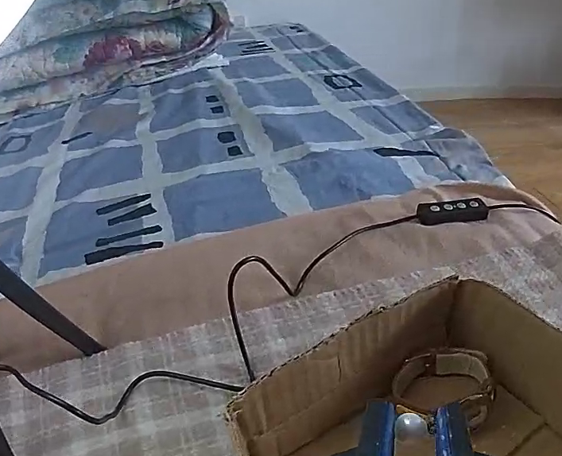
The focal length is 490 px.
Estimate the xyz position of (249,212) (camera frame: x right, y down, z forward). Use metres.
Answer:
(-0.031, -0.016, 0.490)

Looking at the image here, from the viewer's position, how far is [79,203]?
0.548 m

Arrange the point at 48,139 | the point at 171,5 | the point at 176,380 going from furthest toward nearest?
the point at 171,5, the point at 48,139, the point at 176,380

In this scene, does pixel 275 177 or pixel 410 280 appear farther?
pixel 275 177

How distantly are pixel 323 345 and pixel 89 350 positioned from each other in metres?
0.186

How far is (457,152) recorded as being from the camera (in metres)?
0.575

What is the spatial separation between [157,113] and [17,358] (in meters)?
0.514

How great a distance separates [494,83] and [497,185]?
137.1 cm

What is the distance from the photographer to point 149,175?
0.589 m

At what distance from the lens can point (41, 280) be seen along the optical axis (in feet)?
1.420

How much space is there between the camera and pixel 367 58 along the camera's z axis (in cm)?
150.5

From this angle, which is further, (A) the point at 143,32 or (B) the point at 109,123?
(A) the point at 143,32

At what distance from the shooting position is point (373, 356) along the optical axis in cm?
26.2

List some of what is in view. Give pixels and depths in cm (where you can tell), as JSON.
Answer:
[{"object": "watch", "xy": [450, 379], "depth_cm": 27.5}, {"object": "small silvery ball", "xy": [412, 428]}]

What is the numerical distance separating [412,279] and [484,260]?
0.212ft

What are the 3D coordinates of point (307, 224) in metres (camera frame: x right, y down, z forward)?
(0.023, -0.003, 0.436)

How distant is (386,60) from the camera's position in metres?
1.519

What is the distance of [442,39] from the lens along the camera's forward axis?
1.511m
